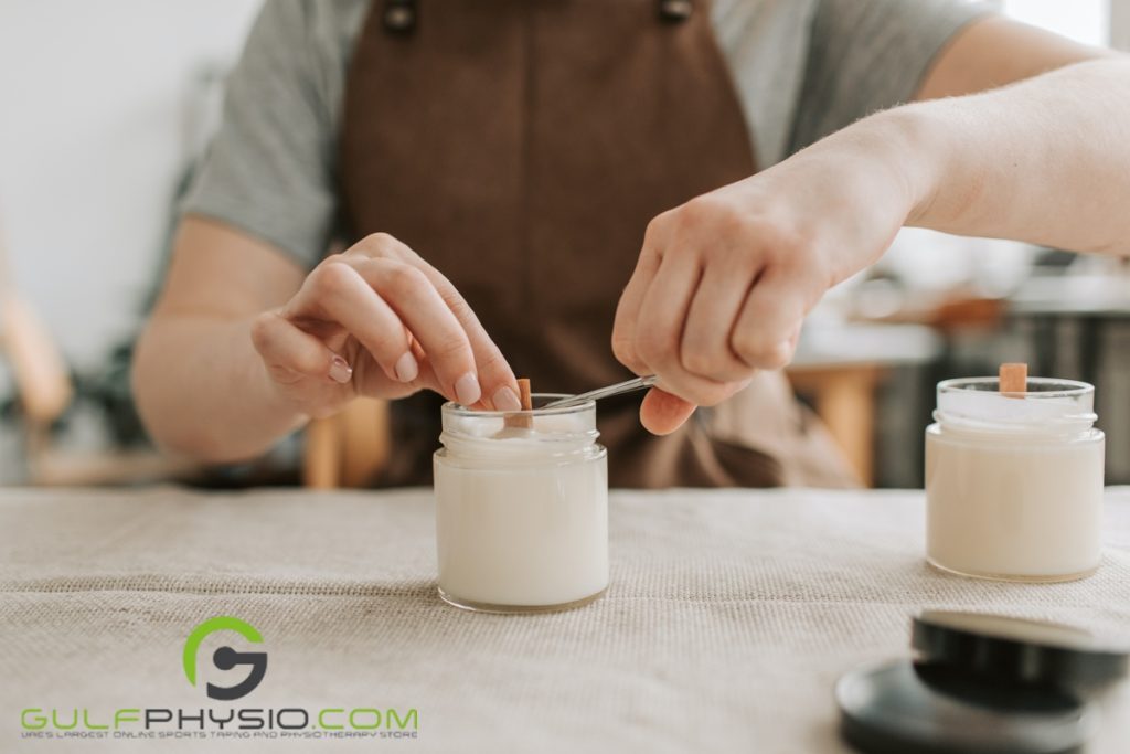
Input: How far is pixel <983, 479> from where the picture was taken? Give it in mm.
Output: about 618 millimeters
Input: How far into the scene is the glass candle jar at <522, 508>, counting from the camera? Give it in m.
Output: about 0.589 meters
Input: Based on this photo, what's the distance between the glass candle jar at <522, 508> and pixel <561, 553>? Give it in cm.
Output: about 2.3 centimeters
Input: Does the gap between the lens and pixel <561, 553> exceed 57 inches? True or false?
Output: false
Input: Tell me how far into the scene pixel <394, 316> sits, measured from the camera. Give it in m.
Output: about 0.622 meters
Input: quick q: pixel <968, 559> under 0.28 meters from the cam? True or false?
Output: false
